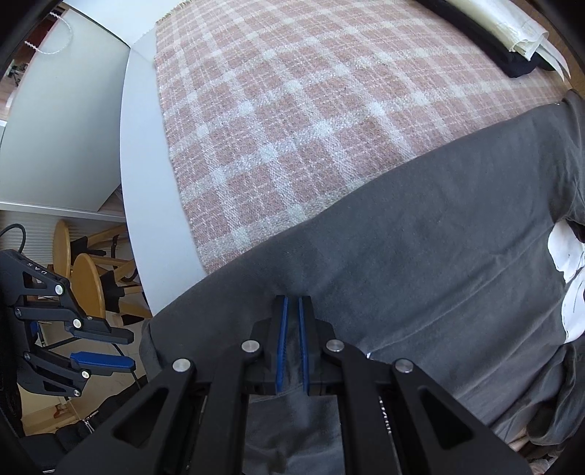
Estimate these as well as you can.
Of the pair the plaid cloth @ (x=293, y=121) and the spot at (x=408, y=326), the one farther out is the plaid cloth @ (x=293, y=121).
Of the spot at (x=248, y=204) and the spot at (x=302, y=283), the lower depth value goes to the spot at (x=302, y=283).
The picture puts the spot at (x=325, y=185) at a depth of seventeen centimetres.
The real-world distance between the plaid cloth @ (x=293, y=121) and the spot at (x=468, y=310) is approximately twenty-two centimetres.
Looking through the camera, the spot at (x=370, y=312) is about fourteen centimetres away.
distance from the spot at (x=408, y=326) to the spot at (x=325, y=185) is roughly twelve centimetres
